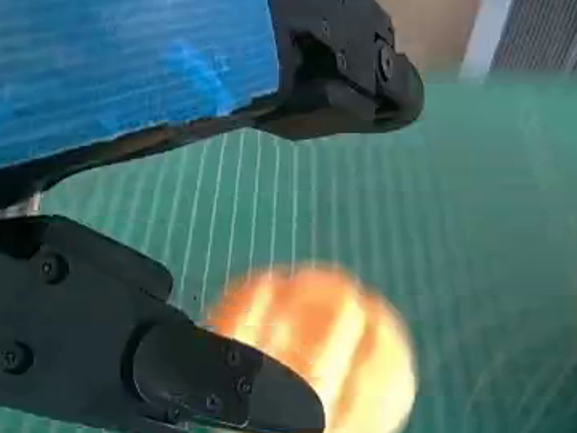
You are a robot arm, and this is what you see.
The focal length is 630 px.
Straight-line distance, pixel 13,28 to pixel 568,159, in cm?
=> 35.8 cm.
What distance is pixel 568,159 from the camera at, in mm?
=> 362 mm.
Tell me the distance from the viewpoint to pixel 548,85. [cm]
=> 41.5 cm.
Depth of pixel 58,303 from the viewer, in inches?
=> 3.3 in.
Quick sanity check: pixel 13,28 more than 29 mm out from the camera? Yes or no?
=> Yes.
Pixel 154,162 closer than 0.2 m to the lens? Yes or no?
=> No.
